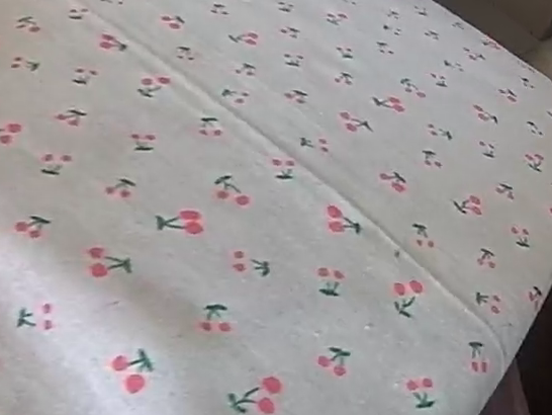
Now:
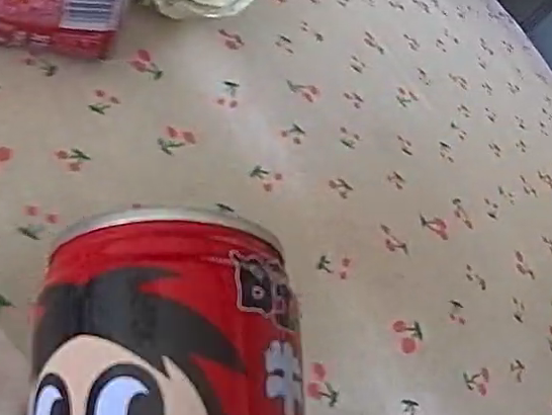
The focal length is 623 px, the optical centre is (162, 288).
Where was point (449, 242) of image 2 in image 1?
[205, 233]
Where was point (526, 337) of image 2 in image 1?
[349, 312]
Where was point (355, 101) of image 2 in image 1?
[72, 119]
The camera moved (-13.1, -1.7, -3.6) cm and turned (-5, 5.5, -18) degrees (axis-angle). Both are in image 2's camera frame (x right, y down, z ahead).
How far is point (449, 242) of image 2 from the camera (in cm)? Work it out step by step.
Same point in image 1: (205, 233)
Lens distortion: too large to triangulate
Depth ≈ 26.9 cm
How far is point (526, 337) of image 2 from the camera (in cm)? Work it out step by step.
Same point in image 1: (349, 312)
Lens distortion: too large to triangulate
Depth ≈ 26.2 cm
